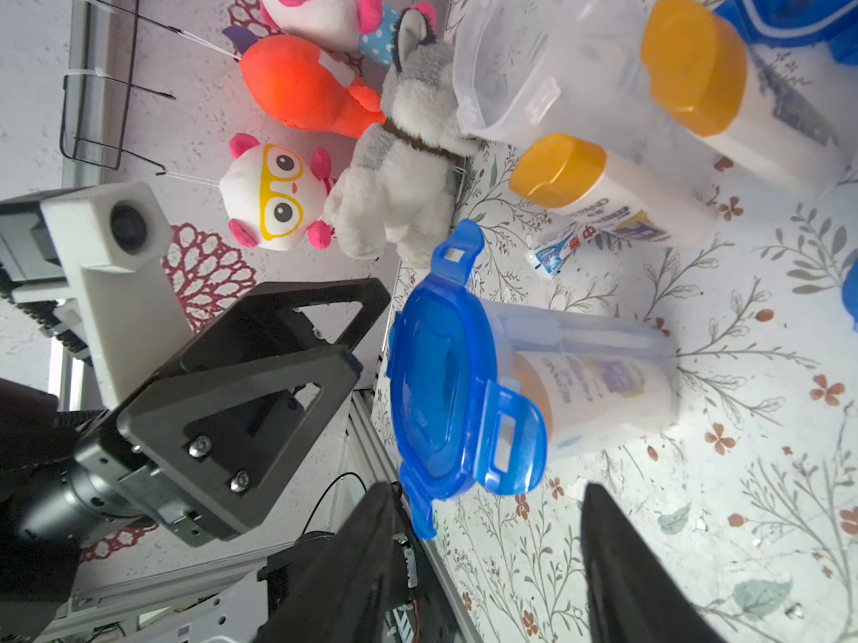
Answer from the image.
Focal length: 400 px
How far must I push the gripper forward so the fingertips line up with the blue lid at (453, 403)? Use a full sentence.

Along the gripper's pointing direction, the blue lid at (453, 403) lies ahead of the fingertips by 5.2 cm.

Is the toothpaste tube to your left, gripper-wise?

no

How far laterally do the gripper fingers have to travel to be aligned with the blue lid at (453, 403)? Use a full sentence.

The side-to-side move that centers the gripper on the blue lid at (453, 403) is 1.3 cm left.

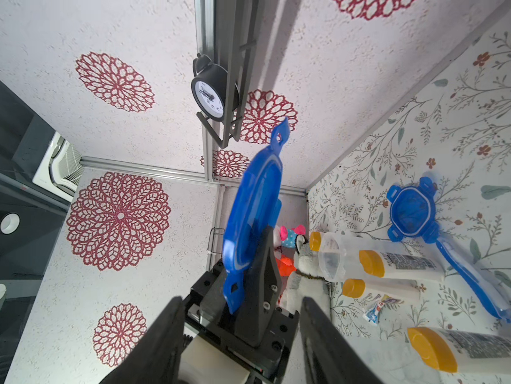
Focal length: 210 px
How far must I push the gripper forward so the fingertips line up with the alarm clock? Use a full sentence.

Along the gripper's pointing direction, the alarm clock lies ahead of the fingertips by 33.6 cm.

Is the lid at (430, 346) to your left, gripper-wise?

no

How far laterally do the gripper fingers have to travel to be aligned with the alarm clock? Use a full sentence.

The side-to-side move that centers the gripper on the alarm clock is 5.9 cm left.

